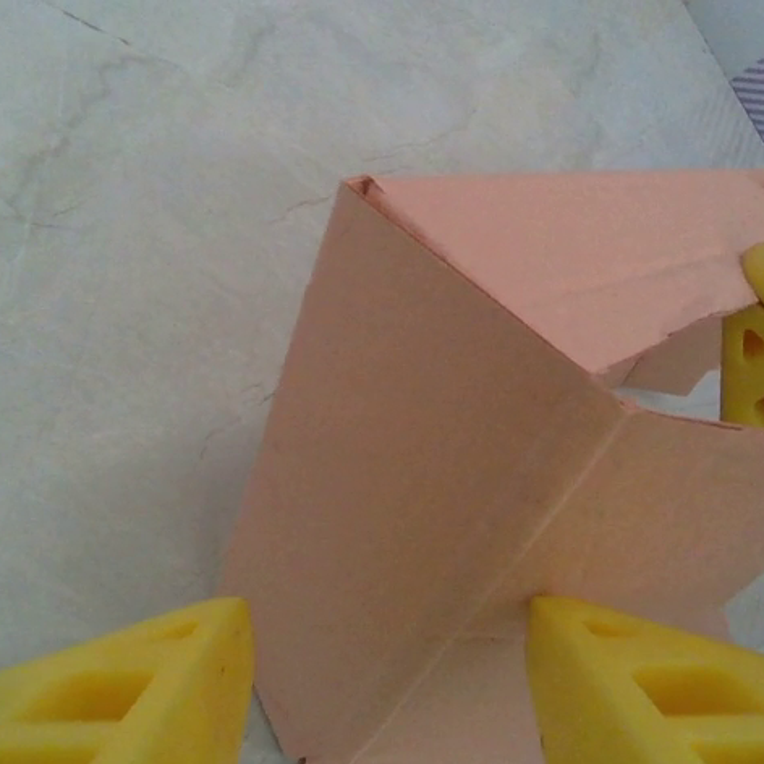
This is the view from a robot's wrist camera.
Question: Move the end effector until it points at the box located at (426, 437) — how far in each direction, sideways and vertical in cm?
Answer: right 0.5 centimeters, then up 3.1 centimeters

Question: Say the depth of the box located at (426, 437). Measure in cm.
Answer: 8.2 centimeters

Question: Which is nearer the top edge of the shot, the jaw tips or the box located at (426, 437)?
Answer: the box located at (426, 437)

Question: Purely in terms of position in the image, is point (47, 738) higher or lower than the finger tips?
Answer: lower

